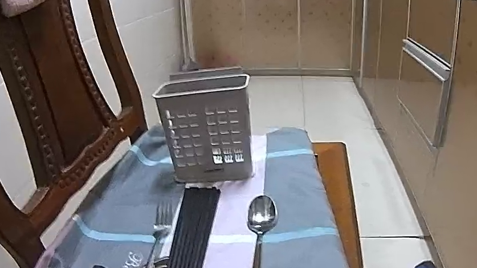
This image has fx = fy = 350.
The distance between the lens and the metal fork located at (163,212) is fifty-one centimetres.
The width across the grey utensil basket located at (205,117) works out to fourteen centimetres.
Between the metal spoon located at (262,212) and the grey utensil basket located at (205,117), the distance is seventeen centimetres.
